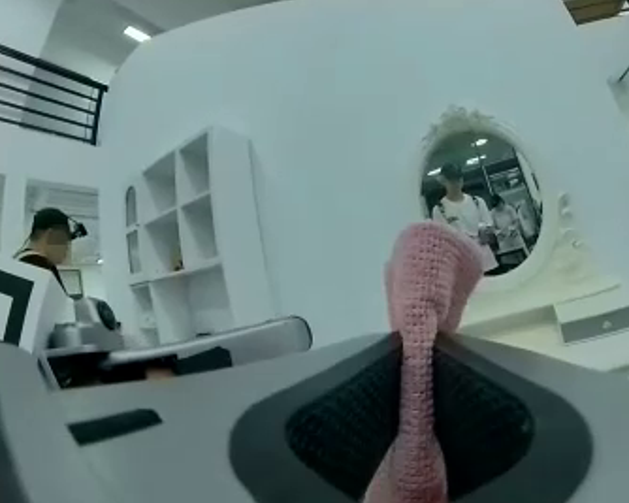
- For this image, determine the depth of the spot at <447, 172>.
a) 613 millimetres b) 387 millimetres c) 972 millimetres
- c
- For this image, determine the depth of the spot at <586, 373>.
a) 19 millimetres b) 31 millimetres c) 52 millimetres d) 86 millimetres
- c
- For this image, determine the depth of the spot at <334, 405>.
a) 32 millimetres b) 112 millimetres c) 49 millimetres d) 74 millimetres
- d
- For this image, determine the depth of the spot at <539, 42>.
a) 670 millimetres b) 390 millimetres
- a
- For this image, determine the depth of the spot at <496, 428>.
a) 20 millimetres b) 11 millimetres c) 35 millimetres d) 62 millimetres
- d
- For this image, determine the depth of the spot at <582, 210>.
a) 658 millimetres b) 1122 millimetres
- a
